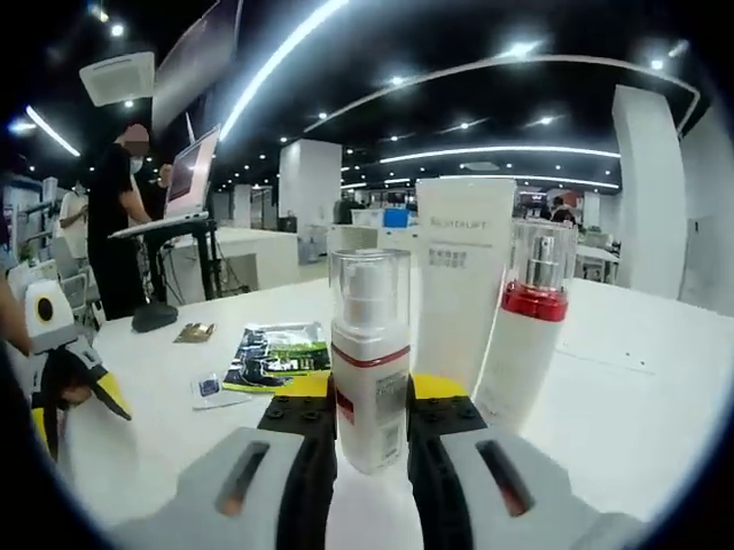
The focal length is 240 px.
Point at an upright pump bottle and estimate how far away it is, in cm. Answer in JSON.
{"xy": [369, 358], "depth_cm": 8.4}
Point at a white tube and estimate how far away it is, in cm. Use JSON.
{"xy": [463, 287], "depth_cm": 12.8}
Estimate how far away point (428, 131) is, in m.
4.00
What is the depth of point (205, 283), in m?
0.67
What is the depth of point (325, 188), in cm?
454.2
